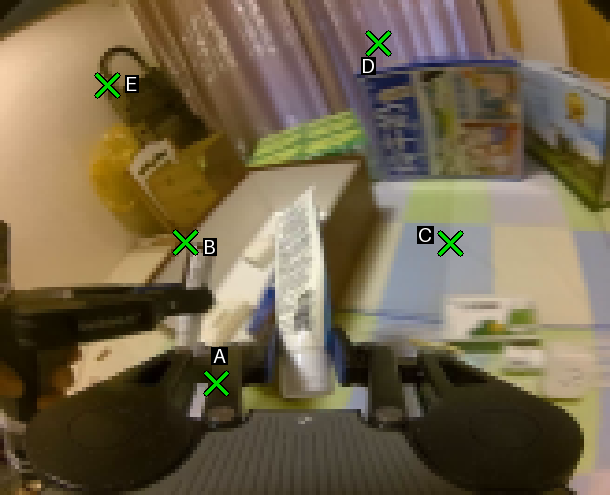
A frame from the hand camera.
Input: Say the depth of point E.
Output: 46.3in
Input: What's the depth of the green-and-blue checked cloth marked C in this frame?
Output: 14.9in
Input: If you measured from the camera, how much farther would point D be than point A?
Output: 37.8in
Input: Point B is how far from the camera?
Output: 17.1in
